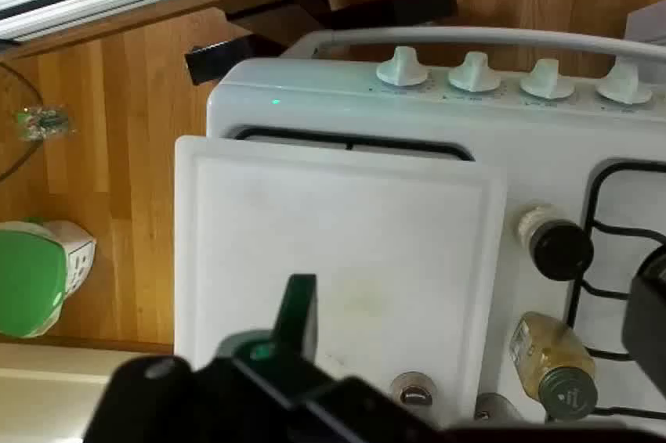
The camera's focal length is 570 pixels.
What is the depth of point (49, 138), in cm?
151.8
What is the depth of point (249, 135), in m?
0.524
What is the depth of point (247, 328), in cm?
52.9
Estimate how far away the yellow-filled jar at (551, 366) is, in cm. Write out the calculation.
Physical size: about 6.0 cm
Edge pixels: (522, 386), (584, 346)
Apparent size = sqrt((584 - 522)^2 + (386 - 346)^2) = 74 px
Depth = focal length * physical size / apparent size = 570 * 6.0 / 74 = 46.2 cm
